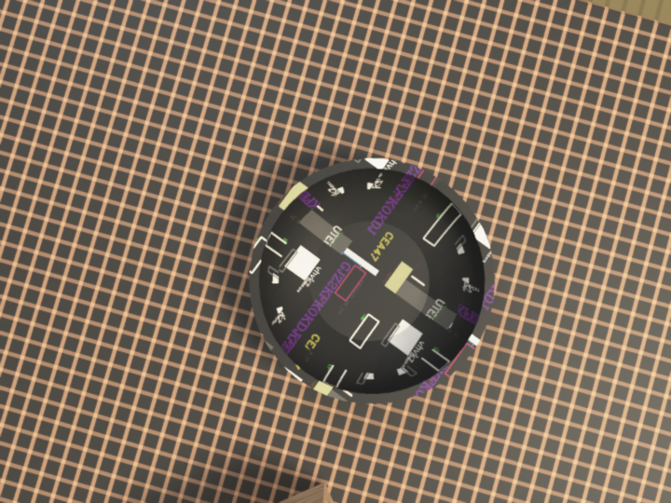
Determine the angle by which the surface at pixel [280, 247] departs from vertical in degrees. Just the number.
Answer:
37
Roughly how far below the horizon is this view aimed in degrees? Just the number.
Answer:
87
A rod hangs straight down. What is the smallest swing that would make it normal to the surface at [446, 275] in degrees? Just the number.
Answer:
40
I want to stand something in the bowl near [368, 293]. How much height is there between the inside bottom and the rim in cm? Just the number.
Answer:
3
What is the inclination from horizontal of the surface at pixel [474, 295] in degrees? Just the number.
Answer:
64
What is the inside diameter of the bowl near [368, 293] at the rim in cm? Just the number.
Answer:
11
